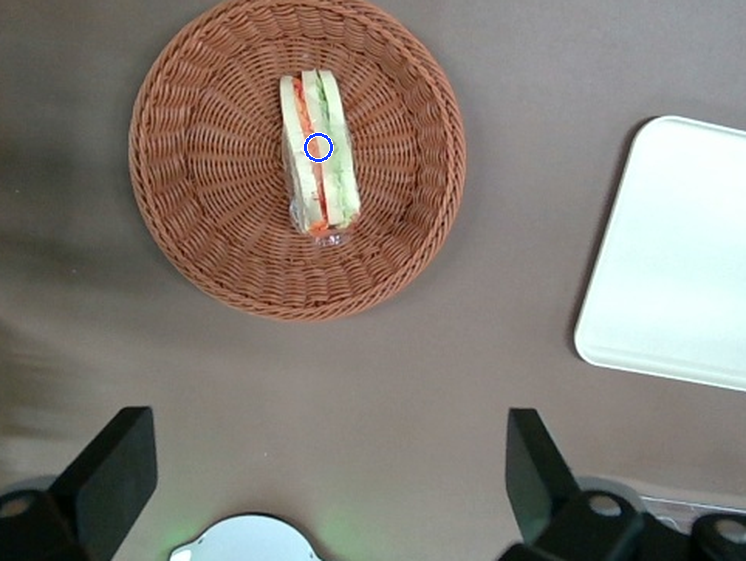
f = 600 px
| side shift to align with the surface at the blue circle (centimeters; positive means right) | -3.7 |
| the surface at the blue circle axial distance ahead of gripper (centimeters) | 34.9 |
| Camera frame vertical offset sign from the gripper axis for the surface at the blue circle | up |
